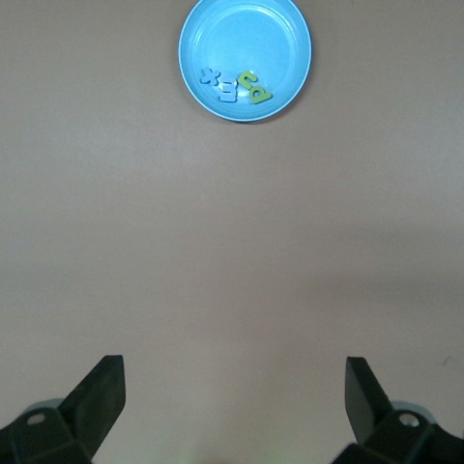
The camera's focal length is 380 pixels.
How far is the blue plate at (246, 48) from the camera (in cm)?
57.4
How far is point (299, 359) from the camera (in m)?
0.651
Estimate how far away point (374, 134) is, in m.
0.591
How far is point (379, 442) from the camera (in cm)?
9.4
